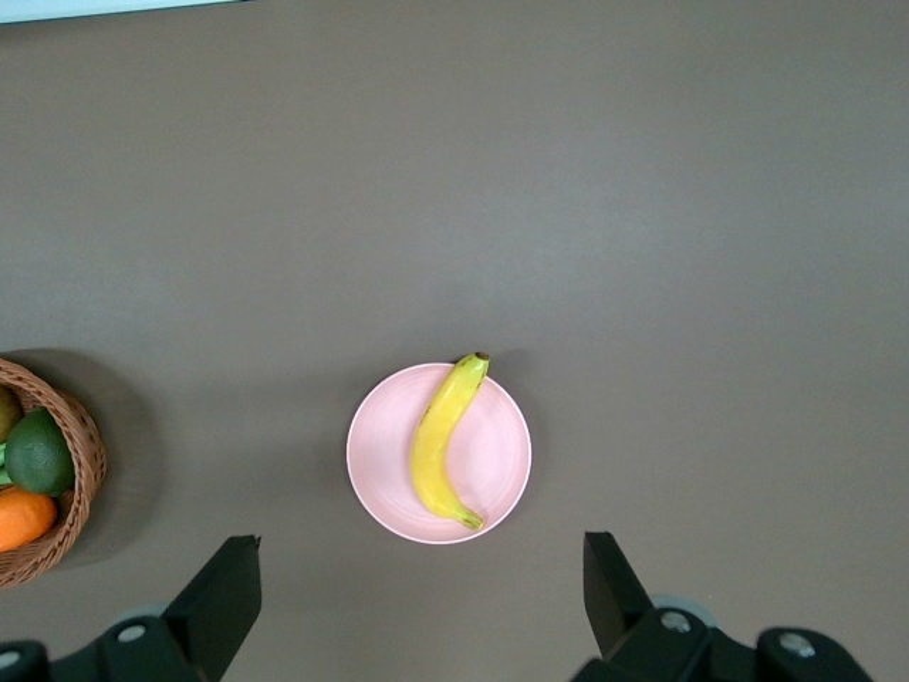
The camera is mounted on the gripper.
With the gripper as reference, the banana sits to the right.
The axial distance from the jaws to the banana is 39 cm.
